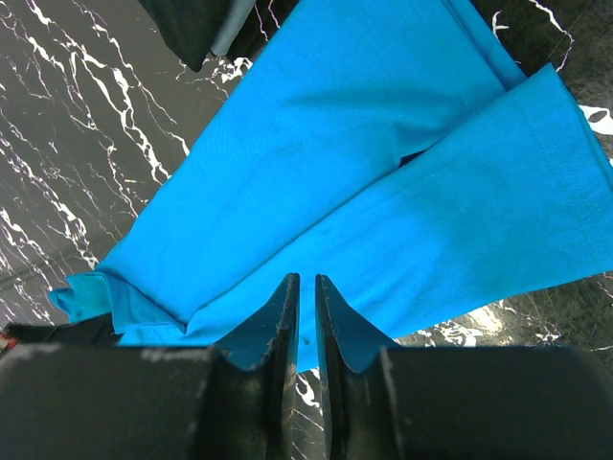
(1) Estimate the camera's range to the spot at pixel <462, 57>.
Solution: 19.4 centimeters
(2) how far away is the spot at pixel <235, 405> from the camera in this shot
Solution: 5.1 centimeters
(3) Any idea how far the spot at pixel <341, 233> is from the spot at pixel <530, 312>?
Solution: 13.2 centimeters
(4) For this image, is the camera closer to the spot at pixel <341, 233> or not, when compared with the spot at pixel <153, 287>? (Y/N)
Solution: Y
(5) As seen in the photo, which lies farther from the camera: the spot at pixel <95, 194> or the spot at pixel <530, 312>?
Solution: The spot at pixel <95, 194>
